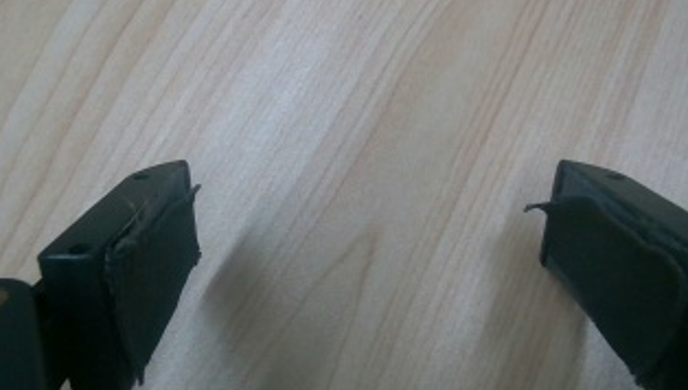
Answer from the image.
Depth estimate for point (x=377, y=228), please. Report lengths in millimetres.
It's 112 millimetres away.
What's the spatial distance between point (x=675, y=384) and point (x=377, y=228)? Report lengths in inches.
They're about 2.4 inches apart.
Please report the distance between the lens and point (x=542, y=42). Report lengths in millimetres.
Approximately 126 millimetres.
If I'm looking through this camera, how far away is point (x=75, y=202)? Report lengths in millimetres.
Maybe 120 millimetres.
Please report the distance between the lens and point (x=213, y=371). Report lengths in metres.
That's 0.103 metres.
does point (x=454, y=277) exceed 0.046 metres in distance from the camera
yes
